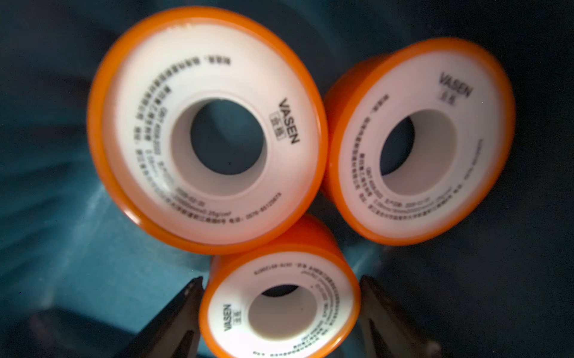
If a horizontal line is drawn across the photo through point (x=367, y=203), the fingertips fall below it.
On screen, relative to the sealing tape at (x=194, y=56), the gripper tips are lower.
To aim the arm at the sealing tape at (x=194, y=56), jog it 0.02 m to the left and 0.09 m up.
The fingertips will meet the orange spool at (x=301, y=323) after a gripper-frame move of 0.01 m to the right, 0.01 m down and 0.01 m back.
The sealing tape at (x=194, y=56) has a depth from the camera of 0.06 m.
